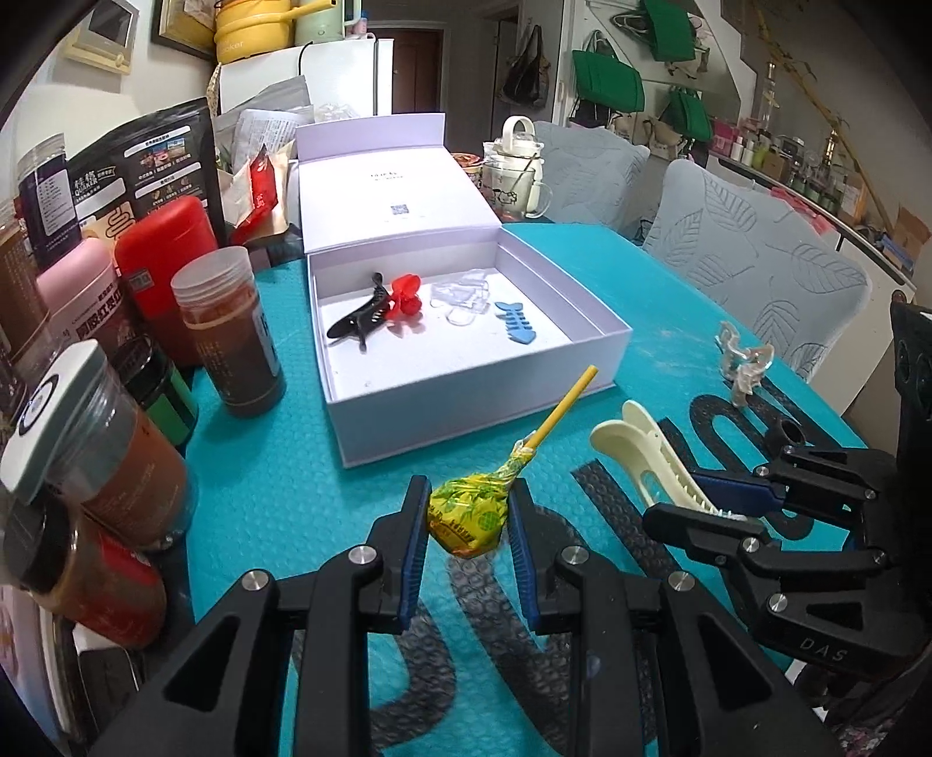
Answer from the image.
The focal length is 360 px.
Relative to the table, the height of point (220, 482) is 0.0 centimetres.
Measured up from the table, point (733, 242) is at 7.6 centimetres.
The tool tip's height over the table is 7.5 centimetres.
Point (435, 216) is 6.8 centimetres above the table.
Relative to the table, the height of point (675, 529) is 7.6 centimetres.
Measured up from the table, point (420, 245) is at 4.4 centimetres.
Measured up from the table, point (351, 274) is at 2.4 centimetres.
